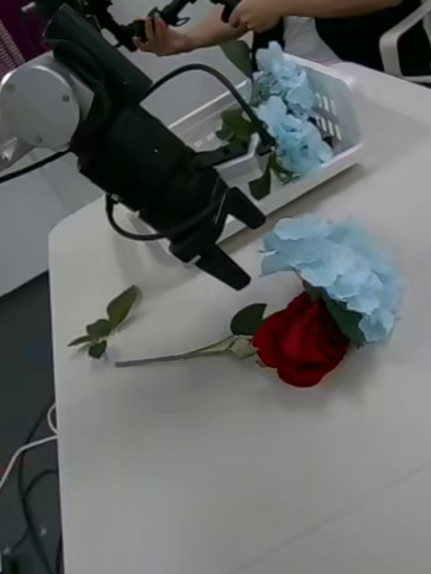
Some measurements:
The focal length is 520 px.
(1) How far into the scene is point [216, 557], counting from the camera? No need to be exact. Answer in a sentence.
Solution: Point [216, 557] sits about 419mm away.
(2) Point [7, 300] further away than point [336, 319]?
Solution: Yes
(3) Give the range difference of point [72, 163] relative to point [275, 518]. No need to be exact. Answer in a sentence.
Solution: Point [72, 163] sits 2090mm further back.
